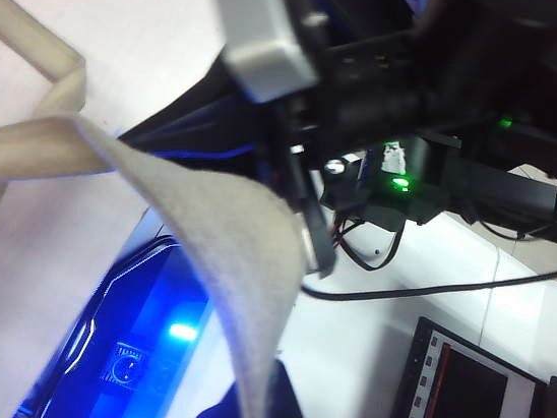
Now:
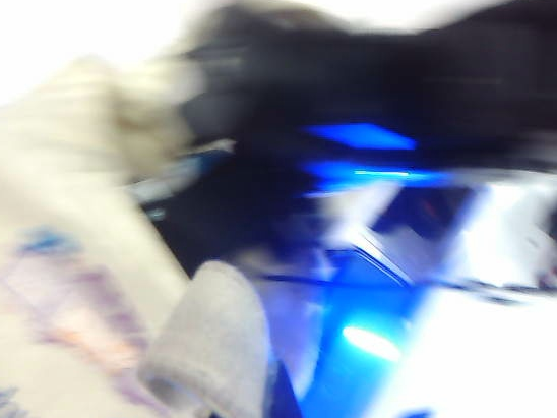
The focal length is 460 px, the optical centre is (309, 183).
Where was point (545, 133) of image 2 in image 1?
moved
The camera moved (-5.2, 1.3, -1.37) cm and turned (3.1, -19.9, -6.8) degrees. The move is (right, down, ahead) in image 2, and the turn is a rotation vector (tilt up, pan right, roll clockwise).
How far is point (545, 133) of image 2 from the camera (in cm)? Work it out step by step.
Match in image 1: it moved, so can't triangulate
Estimated depth ≈ 15.1 cm
